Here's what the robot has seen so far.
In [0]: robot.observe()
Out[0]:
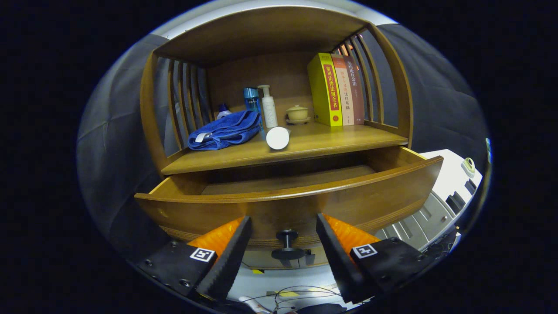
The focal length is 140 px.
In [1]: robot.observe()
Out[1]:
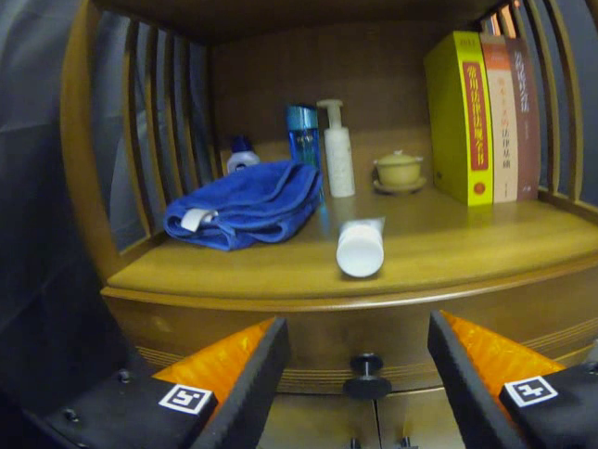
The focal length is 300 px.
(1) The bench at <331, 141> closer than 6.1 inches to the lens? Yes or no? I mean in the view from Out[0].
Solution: No.
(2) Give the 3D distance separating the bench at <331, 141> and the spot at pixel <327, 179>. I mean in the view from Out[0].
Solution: Around 5.2 inches.
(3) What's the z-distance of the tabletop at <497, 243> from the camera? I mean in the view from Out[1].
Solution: Around 9.9 inches.
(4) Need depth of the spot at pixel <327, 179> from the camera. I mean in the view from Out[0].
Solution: Around 13.7 inches.
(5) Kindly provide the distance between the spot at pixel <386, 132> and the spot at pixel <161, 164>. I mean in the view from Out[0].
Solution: Around 21.8 inches.
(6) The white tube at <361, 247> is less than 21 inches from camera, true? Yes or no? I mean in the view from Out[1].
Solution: Yes.
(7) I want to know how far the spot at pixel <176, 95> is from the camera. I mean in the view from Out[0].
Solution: Around 11.5 inches.
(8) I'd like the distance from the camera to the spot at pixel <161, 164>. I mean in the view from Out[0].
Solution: Around 9.6 inches.
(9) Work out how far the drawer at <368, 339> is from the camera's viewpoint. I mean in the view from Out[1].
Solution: Around 9.3 inches.
